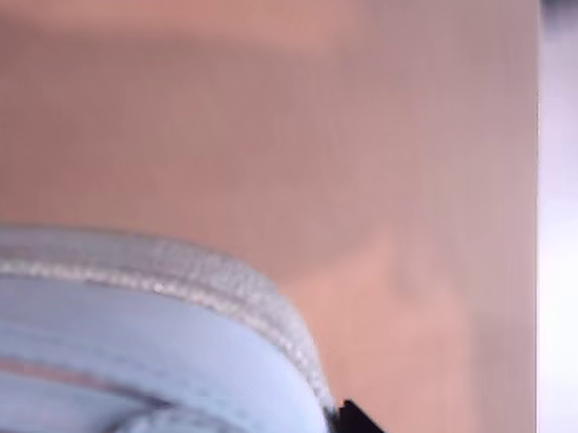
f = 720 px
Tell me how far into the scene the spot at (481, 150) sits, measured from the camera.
12.4in

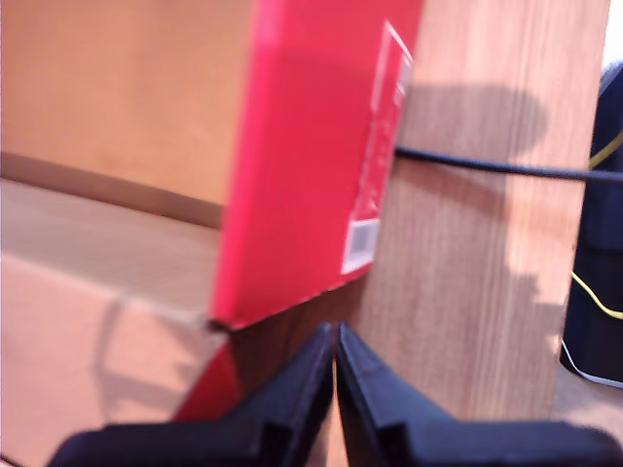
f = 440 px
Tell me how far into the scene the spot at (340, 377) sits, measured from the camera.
4.4in

